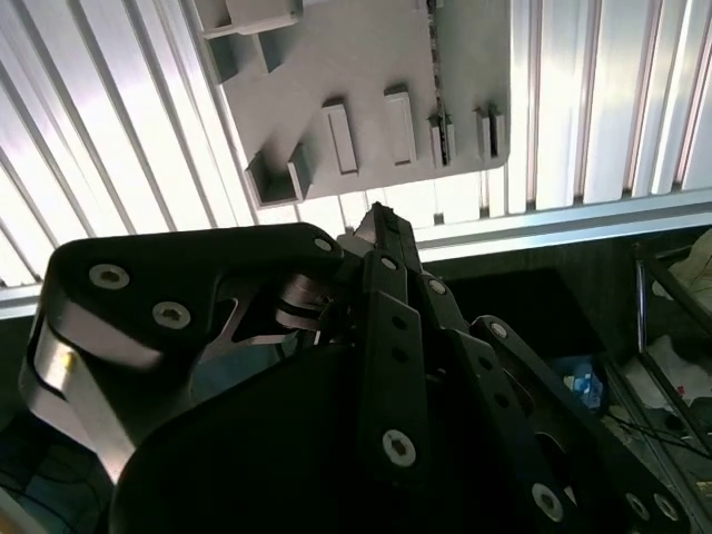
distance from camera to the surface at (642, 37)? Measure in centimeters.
30.6 cm from the camera.
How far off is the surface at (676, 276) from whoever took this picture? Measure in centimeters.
Its depth is about 105.0 cm.
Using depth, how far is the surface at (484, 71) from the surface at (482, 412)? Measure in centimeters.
About 29.6 cm apart.
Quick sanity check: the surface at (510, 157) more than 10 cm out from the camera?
yes
